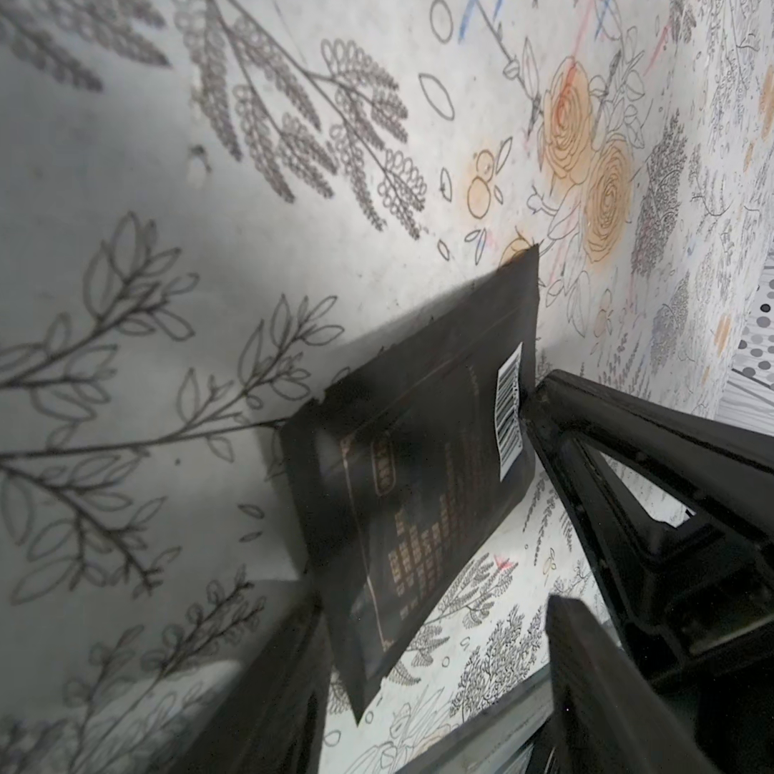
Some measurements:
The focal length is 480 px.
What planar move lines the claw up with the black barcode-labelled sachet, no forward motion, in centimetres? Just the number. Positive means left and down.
-2.1, -1.7

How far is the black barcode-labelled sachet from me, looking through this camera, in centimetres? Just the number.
13.3

